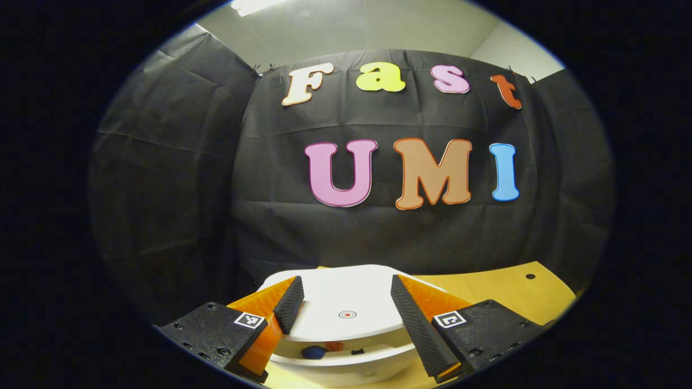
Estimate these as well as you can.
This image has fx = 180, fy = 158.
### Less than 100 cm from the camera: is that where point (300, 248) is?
yes

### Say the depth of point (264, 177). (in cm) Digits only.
77.6

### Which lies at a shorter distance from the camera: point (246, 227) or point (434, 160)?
point (434, 160)

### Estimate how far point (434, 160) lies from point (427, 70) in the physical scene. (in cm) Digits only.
53.5

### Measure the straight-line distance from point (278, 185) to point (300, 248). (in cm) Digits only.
34.6

